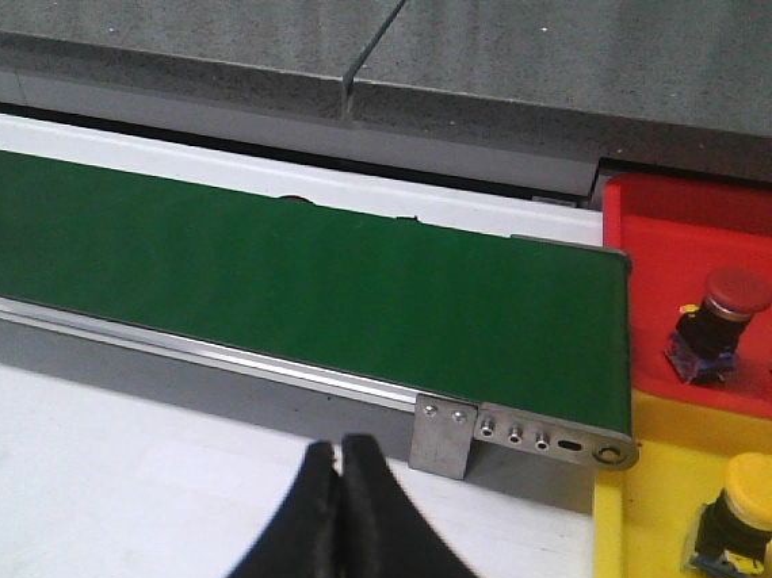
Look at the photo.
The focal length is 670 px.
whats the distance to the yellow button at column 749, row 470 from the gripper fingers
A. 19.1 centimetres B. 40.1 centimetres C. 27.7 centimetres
C
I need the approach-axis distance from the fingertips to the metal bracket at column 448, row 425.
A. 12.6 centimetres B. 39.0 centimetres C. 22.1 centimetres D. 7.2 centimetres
C
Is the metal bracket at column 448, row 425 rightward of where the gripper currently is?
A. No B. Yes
B
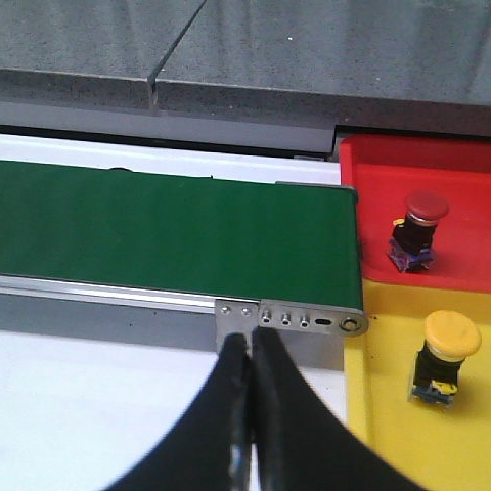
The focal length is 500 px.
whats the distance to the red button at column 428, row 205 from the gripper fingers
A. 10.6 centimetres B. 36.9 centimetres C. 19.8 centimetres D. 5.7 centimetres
B
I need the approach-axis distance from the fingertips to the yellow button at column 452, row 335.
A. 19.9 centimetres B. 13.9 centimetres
A
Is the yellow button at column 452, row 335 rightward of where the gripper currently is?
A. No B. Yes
B
